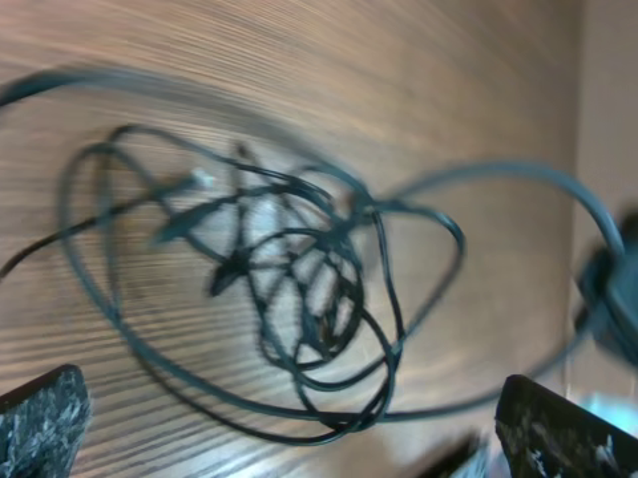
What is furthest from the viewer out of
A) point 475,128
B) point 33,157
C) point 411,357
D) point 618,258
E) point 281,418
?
point 475,128

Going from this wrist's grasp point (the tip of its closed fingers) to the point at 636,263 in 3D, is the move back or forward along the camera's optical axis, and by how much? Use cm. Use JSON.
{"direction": "forward", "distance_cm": 4.2}

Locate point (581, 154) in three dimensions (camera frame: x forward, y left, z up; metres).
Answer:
(0.809, -0.481, 0.155)

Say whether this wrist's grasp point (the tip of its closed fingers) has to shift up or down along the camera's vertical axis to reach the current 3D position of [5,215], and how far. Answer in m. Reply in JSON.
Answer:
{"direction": "up", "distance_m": 0.045}

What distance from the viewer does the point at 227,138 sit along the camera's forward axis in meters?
0.27

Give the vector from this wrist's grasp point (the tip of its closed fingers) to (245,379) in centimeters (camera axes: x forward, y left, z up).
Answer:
(19.4, 4.5, -6.1)

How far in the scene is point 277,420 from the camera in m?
0.31

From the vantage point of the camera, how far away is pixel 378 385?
40.0 centimetres

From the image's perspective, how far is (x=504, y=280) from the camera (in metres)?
0.60

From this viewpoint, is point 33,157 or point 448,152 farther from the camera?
point 448,152

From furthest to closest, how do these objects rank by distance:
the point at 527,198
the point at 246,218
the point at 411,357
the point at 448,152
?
the point at 527,198 → the point at 448,152 → the point at 411,357 → the point at 246,218

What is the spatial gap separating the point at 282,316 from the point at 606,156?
29.30 inches

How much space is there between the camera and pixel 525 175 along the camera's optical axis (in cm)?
63.1

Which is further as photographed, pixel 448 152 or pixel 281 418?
pixel 448 152

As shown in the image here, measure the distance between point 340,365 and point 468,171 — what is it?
0.915 ft

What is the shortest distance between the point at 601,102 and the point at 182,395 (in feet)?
2.82

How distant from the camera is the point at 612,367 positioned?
31.23 inches

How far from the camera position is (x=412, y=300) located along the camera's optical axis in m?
0.43

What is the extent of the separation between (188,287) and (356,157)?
0.591ft

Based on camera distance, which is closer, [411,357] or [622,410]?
[411,357]

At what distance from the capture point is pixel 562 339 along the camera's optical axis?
0.81 meters

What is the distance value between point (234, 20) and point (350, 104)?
117 mm

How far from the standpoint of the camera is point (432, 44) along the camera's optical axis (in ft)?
1.42

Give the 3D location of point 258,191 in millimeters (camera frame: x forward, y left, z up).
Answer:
(289, 41, 32)

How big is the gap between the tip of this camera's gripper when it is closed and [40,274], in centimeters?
16.4

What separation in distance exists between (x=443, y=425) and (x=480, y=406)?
100 mm

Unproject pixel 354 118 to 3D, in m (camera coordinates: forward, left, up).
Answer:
(0.356, -0.029, 0.099)
